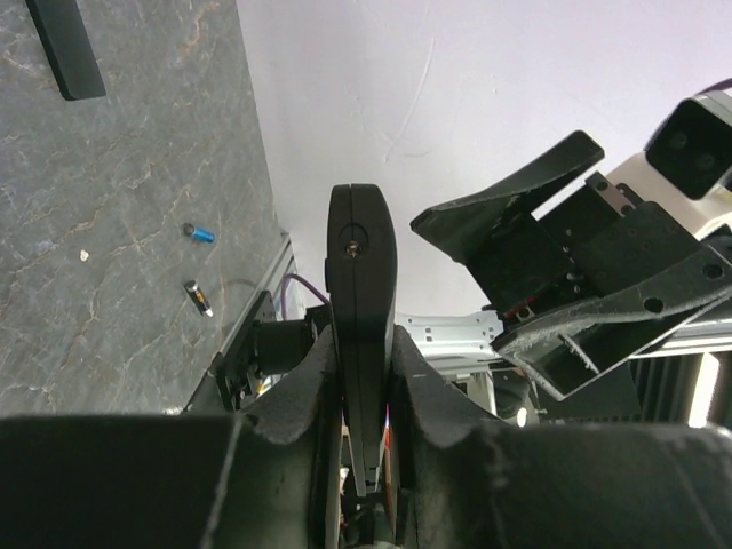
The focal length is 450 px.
How much greater is the camera distance to the surface at (72,331) than to the surface at (416,406)? Roughly is fine.
Answer: 16cm.
how far away is the surface at (142,333) from the camera in this shot
Roughly is fine.
Answer: 31cm.
Which one is more distant from the lens: the surface at (39,289) or the surface at (111,304)?
Answer: The surface at (111,304).
Depth reading at the surface at (42,407)? Roughly is fine.
Answer: 22cm.
Tell me the distance from the camera to the surface at (359,384). Roughly is fine.
Answer: 10cm.
Distance between the surface at (142,333) and the surface at (42,407) please
Roughly is fine.
Answer: 10cm.
Please determine how far apart the surface at (359,384) and the surface at (111,304) are. Roughly is fine.
Answer: 24cm.
